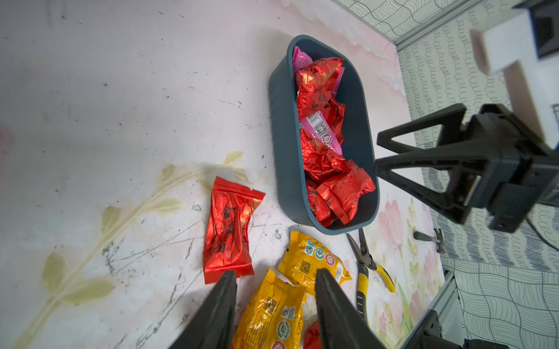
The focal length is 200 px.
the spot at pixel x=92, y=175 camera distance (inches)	6
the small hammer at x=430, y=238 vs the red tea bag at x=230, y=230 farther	small hammer
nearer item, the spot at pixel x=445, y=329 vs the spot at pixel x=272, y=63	spot at pixel x=272, y=63
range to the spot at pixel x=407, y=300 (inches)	17
